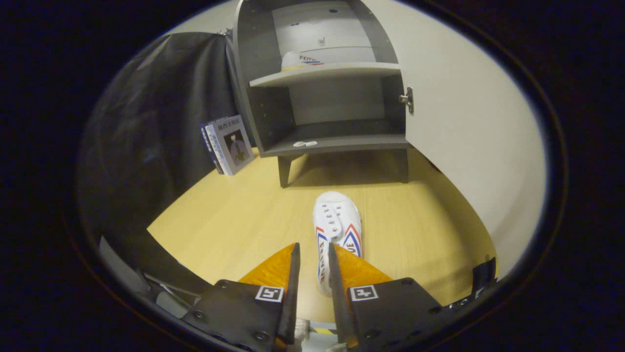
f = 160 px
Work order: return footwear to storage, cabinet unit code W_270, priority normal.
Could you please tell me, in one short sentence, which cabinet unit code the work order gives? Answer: The cabinet unit code is W_270.
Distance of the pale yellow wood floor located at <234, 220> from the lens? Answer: roughly 36.7cm
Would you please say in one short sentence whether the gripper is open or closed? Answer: The gripper is open.
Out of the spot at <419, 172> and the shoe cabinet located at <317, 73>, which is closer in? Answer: the shoe cabinet located at <317, 73>
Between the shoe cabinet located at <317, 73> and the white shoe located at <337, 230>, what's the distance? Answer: roughly 37.9cm
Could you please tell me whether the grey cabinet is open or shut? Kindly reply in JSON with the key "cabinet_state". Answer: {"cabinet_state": "open"}
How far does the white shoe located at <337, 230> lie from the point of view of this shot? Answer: roughly 22.6cm
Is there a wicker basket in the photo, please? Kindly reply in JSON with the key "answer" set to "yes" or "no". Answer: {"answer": "no"}
